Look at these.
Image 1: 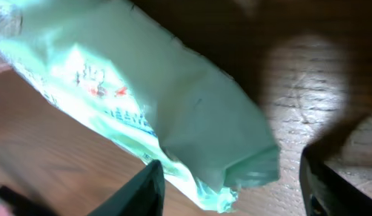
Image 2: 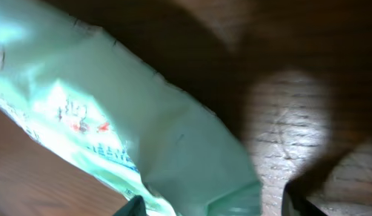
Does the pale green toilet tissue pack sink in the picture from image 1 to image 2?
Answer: yes
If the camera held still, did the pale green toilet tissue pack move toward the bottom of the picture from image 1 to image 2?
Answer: yes
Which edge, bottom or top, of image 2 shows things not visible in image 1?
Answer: top
